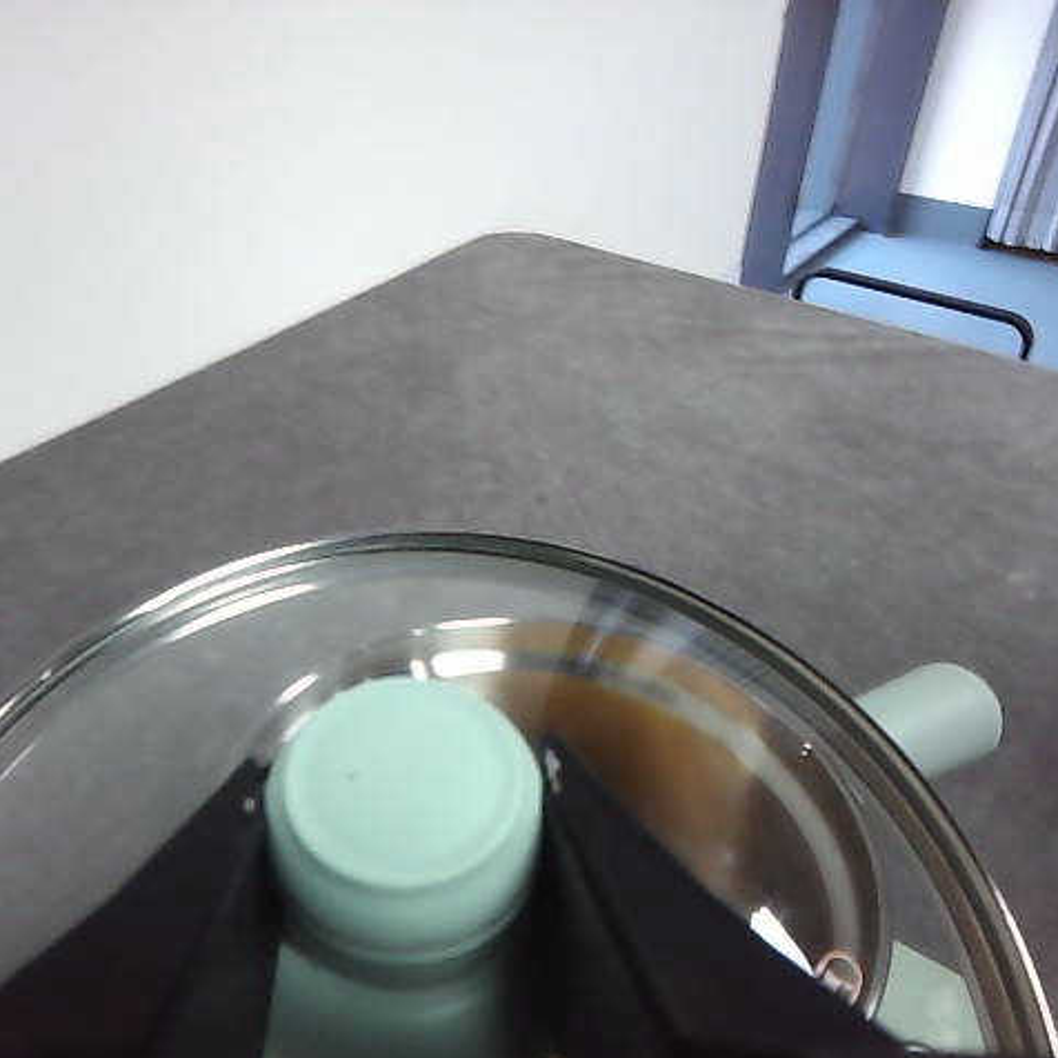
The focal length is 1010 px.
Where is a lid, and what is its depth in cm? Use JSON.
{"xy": [752, 767], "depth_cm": 16.7}
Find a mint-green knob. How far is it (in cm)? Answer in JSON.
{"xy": [405, 790], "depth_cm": 10.0}
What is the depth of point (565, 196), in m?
1.037
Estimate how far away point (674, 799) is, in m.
0.166
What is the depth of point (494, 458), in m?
0.638
